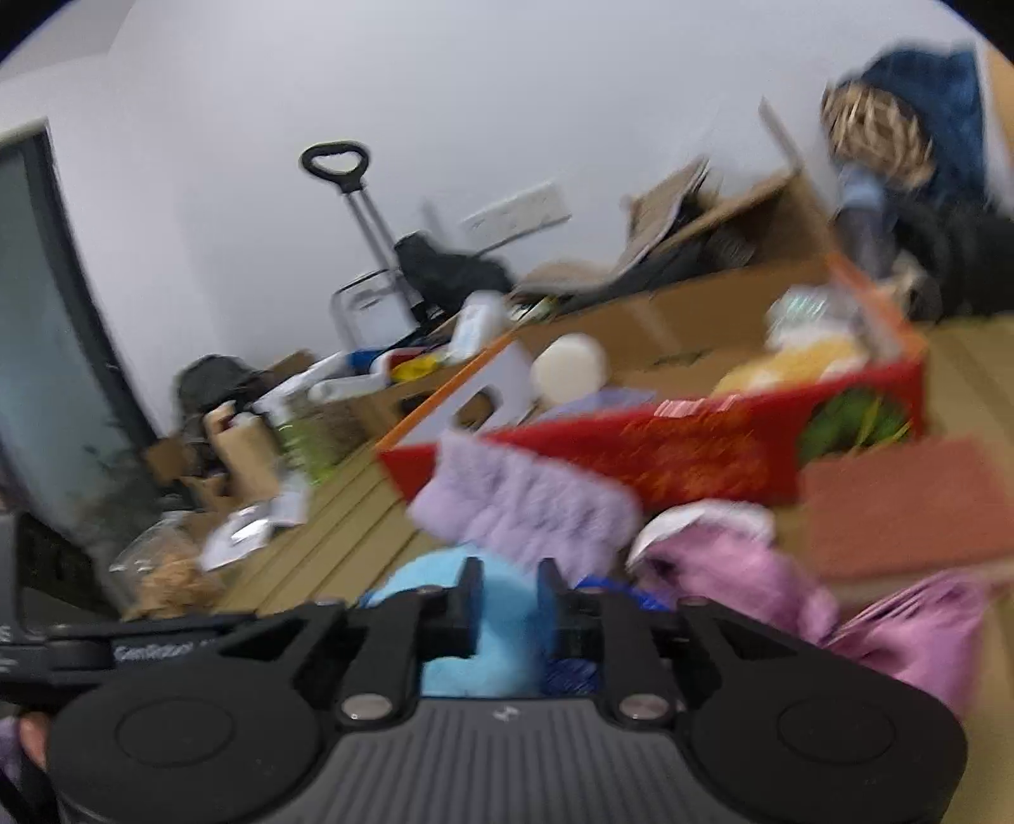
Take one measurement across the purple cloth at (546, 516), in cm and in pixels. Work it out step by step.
Physical size ≈ 9.5 cm
Opposite edges: (433, 477), (625, 544)
Apparent size = √((625 − 433)² + (544 − 477)²) = 203 px
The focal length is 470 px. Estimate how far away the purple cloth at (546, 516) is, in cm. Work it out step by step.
Depth = focal length × physical size / apparent size = 470 × 9.5 / 203 = 22.0 cm
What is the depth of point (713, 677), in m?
0.064
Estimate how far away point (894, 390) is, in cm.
14.7
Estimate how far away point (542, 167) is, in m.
0.861
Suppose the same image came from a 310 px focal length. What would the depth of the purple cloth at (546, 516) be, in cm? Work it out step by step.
Depth = focal length × physical size / apparent size = 310 × 9.5 / 203 = 14.5 cm
